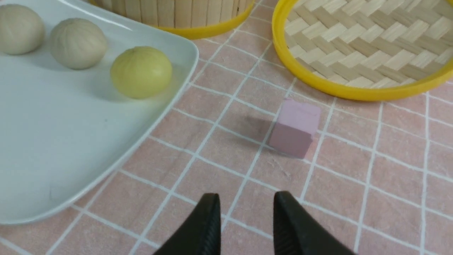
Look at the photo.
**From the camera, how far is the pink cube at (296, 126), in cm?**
About 26.6 cm

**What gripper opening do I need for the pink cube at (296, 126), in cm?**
About 3.2 cm

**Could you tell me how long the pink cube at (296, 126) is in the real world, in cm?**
About 4.7 cm

